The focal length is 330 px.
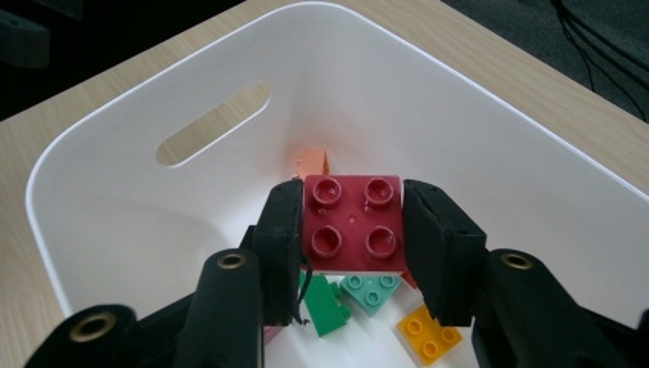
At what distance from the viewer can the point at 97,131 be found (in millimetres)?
160

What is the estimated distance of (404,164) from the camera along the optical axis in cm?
23.6

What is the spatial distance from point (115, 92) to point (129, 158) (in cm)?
24.2

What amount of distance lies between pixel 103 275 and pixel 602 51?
1.661 m

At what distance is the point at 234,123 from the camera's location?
33.9 centimetres

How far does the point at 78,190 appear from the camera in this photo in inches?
6.29

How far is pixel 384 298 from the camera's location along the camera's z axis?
0.229 m

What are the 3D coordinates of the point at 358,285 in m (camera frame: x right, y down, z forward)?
(0.024, 0.070, 0.229)

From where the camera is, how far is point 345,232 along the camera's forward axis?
100 millimetres

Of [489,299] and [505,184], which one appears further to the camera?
[505,184]

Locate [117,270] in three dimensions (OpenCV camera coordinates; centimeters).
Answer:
(-10.0, 4.2, 16.0)

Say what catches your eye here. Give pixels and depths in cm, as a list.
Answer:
- orange brick [311, 163]: 26.8 cm
- teal brick [371, 290]: 23.0 cm
- green brick [325, 305]: 22.7 cm
- dark red four-stud brick [352, 224]: 10.1 cm
- white bin [92, 200]: 16.8 cm
- yellow brick [427, 335]: 22.4 cm

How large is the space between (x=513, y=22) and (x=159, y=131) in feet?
5.109

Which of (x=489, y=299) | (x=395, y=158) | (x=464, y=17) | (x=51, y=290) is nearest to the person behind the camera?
(x=489, y=299)

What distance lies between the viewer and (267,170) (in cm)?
28.0

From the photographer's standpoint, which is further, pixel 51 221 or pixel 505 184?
pixel 505 184

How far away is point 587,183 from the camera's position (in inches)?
5.45

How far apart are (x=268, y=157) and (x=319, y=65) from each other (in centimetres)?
8.6
